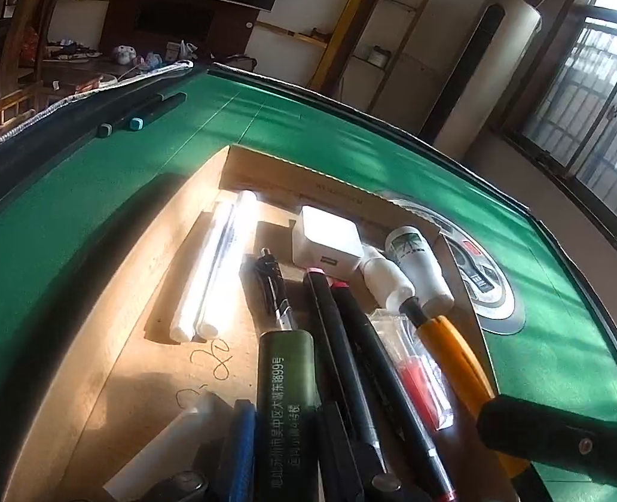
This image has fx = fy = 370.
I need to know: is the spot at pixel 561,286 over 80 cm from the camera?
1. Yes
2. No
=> 2
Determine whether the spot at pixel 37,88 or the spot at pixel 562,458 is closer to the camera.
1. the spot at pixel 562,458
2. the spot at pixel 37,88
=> 1
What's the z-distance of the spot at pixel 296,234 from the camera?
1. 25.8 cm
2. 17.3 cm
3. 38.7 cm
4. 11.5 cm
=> 1
